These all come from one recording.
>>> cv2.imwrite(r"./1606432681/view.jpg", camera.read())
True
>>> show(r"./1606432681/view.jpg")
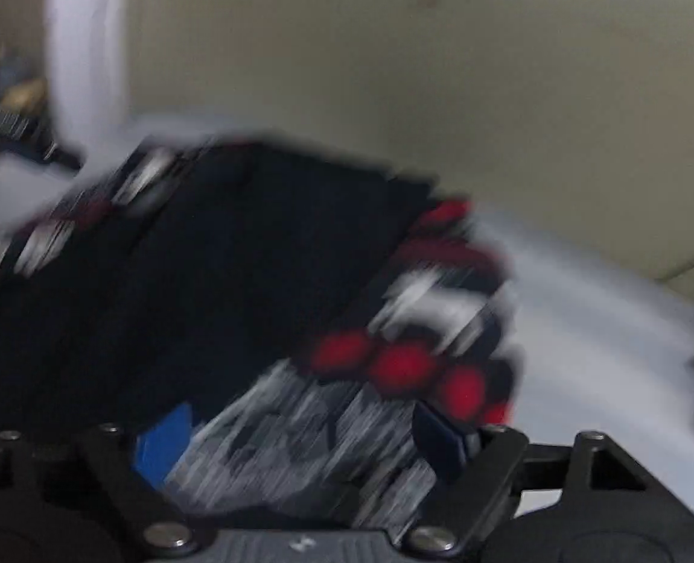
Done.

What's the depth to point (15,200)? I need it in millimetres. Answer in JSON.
{"value_mm": 381}
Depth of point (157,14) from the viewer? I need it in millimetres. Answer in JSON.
{"value_mm": 650}
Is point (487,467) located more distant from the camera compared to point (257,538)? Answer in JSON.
{"value": true}
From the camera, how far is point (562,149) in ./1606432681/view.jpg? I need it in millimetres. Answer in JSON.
{"value_mm": 498}
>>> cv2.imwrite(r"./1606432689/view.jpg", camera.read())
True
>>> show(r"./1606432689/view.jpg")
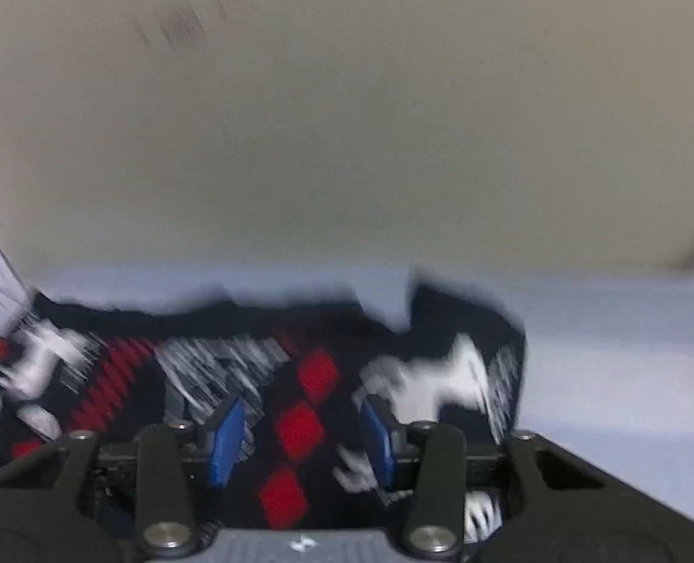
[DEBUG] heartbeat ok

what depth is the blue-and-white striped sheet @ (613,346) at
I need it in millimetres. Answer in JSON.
{"value_mm": 211}
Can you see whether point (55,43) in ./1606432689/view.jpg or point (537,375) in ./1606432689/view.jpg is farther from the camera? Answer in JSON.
{"value": "point (55,43) in ./1606432689/view.jpg"}
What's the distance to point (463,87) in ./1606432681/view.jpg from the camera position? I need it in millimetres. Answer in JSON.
{"value_mm": 521}
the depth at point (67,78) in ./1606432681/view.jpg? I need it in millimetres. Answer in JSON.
{"value_mm": 623}
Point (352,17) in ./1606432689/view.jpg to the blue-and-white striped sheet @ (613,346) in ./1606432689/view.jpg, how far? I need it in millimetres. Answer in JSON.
{"value_mm": 246}
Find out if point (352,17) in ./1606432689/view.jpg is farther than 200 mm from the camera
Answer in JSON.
{"value": true}
